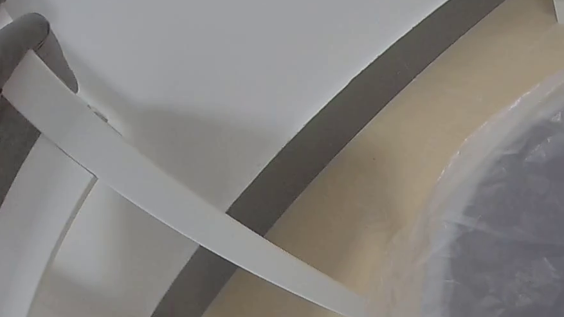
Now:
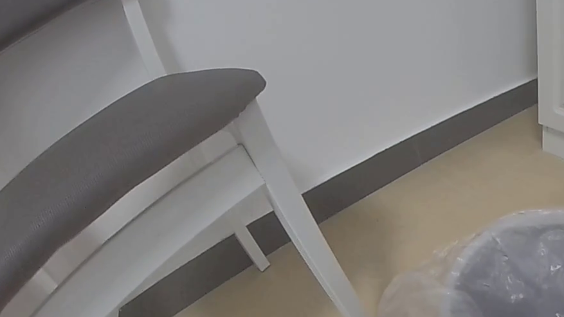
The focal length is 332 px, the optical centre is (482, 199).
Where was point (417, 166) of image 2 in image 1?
[409, 81]
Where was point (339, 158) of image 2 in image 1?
[308, 99]
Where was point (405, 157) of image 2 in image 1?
[391, 74]
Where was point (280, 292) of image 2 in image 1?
hidden
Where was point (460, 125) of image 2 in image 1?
[449, 19]
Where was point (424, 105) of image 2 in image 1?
[395, 4]
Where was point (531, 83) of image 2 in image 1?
out of view
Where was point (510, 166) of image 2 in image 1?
[522, 52]
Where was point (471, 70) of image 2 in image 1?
out of view
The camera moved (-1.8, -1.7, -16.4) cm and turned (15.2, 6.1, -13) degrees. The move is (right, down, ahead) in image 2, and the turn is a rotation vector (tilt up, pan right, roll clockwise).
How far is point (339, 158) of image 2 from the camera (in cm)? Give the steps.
Same point in image 1: (308, 99)
Lens distortion: too large to triangulate
Depth ≈ 72.4 cm
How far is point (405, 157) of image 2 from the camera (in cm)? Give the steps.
Same point in image 1: (391, 74)
Lens distortion: too large to triangulate
Depth ≈ 85.1 cm
